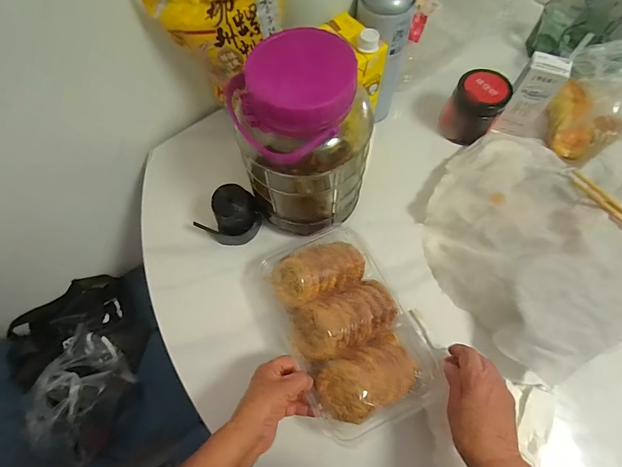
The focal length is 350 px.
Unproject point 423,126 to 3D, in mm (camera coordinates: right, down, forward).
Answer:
(216, -207, 690)

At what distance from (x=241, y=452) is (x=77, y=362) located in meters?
0.543

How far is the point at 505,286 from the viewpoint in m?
0.459

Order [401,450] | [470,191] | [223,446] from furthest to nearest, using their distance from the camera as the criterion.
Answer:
1. [470,191]
2. [401,450]
3. [223,446]

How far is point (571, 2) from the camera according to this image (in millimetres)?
719

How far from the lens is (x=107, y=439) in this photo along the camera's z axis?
0.689m

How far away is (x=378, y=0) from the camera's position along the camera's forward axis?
0.467 meters

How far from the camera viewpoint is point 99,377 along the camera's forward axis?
68.0 cm

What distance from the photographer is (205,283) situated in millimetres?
550

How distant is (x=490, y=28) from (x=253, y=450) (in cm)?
83.1

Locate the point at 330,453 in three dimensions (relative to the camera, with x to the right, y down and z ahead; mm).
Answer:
(24, 277, 444)

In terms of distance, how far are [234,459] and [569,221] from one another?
51.7 centimetres

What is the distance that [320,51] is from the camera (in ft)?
1.178

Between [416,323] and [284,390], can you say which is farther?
[416,323]

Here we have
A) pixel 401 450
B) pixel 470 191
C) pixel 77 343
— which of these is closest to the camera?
pixel 401 450

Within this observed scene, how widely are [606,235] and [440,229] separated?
0.203 metres

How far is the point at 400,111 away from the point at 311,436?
59.2 centimetres

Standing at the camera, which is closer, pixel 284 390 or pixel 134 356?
pixel 284 390

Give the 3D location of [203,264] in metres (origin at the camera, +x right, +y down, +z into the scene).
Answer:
(-0.175, 0.051, 0.561)

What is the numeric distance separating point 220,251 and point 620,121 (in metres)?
0.631

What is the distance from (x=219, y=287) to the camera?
546 mm

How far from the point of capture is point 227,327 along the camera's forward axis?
1.693 feet

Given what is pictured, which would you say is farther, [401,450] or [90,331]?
[90,331]
